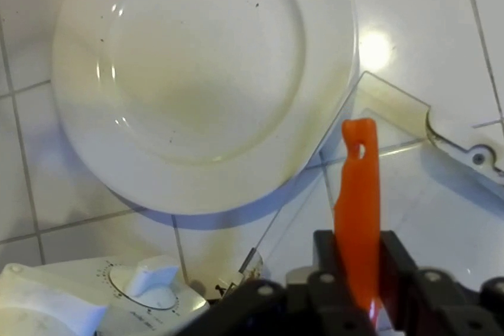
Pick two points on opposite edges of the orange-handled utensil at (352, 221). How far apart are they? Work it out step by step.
True size ≈ 1.7 cm
Endpoints: (333, 222), (379, 221)
Size in pixels = sqrt((379 - 333)^2 + (222 - 221)^2) = 46 px
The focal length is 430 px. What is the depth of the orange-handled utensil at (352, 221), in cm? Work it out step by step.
Distance = focal length * true size / size in pixels = 430 * 1.7 / 46 = 15.9 cm
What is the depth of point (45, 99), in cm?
33.3
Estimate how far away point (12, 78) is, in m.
0.341
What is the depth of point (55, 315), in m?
0.176
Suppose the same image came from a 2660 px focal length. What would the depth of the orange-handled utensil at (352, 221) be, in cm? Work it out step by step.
Distance = focal length * true size / size in pixels = 2660 * 1.7 / 46 = 98.3 cm
